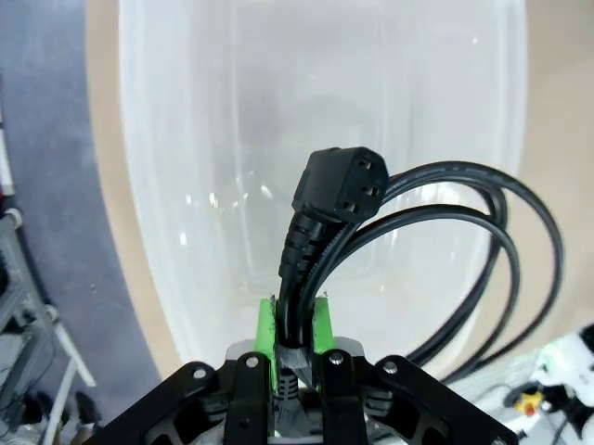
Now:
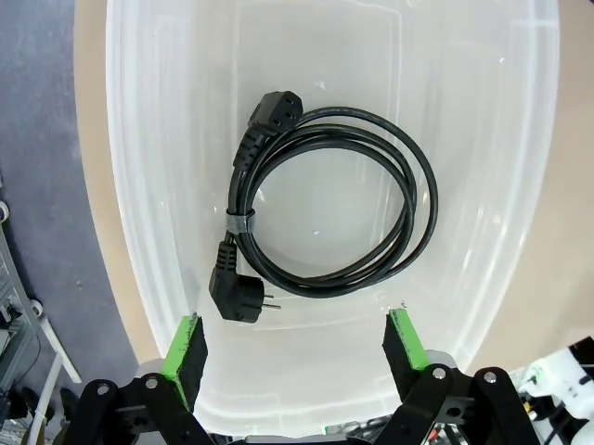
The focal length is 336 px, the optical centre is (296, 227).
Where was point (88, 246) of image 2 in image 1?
[101, 249]
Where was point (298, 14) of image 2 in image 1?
[289, 15]
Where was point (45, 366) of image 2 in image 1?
[59, 371]
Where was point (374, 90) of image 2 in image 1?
[363, 81]
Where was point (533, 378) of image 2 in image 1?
[543, 366]
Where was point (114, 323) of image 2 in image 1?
[128, 325]
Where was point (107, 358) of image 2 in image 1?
[121, 360]
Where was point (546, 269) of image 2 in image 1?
[546, 252]
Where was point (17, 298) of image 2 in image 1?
[31, 303]
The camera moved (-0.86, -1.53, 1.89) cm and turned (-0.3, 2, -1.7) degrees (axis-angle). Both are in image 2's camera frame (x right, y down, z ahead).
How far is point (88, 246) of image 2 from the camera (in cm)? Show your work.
In image 1: (101, 249)
Lens distortion: too large to triangulate
Depth by eye ≈ 112.3 cm
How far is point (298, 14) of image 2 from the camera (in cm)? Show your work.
In image 1: (289, 15)
Lens distortion: too large to triangulate
Depth by eye ≈ 19.0 cm
